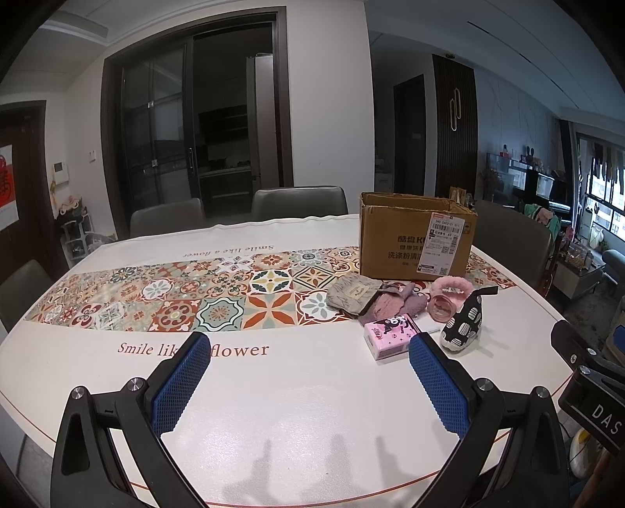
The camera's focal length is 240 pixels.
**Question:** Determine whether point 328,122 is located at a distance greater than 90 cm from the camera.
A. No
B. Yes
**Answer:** B.

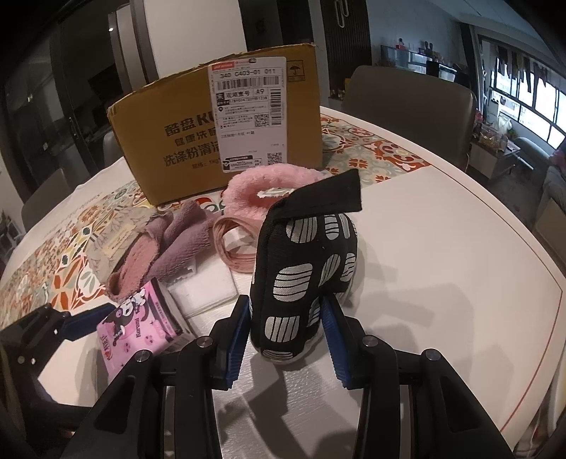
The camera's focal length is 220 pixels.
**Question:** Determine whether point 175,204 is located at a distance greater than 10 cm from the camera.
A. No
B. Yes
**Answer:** B.

